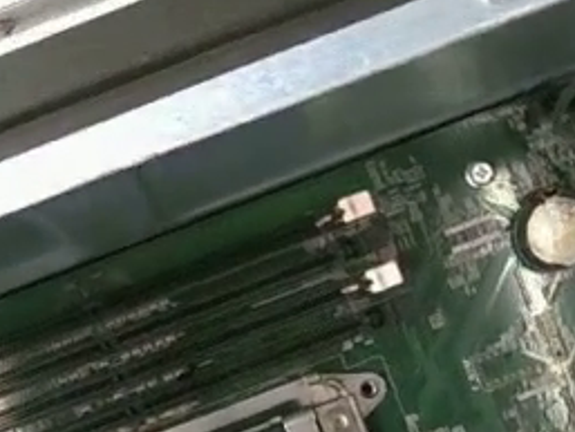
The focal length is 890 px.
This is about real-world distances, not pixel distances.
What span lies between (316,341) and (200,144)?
14.6 cm

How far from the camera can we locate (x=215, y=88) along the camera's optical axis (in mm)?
111

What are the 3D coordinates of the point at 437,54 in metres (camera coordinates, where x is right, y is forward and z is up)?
(0.019, 0.118, 0.020)

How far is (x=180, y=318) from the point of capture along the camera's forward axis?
0.828 ft

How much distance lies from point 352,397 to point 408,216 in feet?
0.180

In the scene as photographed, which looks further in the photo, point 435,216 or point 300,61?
point 435,216

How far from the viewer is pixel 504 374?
26.1 cm

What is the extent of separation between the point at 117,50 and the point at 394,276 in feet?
0.485

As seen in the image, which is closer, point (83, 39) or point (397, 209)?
point (83, 39)

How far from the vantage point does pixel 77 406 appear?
9.74 inches

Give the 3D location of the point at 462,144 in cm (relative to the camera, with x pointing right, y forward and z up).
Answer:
(5.0, 26.8, 2.0)

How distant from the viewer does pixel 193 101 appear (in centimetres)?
11.1

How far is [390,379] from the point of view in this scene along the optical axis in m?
0.258

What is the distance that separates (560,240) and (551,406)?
0.048 metres

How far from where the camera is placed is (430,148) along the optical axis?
267 millimetres

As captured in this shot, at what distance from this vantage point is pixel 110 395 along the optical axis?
0.249 meters

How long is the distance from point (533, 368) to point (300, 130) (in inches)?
4.41

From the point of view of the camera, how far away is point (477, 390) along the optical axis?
0.852ft

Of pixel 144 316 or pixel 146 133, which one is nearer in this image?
pixel 146 133

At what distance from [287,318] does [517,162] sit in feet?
0.266

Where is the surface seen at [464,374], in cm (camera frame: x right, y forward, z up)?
(5.1, 26.0, -4.6)
